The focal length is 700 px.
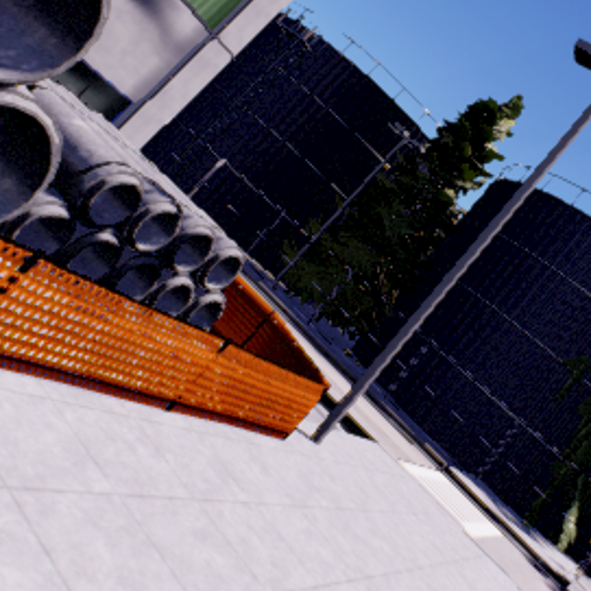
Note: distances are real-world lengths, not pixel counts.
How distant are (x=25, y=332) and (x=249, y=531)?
3188mm

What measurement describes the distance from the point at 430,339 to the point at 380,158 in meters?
14.5

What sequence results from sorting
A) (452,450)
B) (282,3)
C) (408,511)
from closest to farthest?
(408,511)
(282,3)
(452,450)

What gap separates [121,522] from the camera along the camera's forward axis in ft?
22.0

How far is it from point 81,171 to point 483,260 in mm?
25439

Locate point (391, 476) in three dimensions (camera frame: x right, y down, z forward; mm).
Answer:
(2324, 3956, 16753)

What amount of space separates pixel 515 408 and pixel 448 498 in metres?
9.54

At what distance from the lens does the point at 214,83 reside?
43.2 m

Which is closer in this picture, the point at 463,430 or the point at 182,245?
the point at 182,245

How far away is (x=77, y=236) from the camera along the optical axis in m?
11.6

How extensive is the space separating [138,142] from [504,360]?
19.2 meters

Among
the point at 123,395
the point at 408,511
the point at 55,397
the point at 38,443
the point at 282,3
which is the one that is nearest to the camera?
the point at 38,443

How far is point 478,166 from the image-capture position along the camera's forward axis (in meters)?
36.7

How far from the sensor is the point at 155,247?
1264cm

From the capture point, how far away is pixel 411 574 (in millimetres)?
11456

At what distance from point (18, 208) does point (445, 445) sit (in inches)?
964

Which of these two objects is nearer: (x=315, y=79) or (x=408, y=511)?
(x=408, y=511)

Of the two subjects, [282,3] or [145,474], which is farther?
[282,3]

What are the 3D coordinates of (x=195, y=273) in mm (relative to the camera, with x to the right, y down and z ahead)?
(-1738, -522, 13999)

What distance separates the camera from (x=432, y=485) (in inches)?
862

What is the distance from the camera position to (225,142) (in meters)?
41.2

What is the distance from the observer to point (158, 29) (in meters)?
16.8

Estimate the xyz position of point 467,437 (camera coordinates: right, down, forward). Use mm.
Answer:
(7524, 5909, 30604)
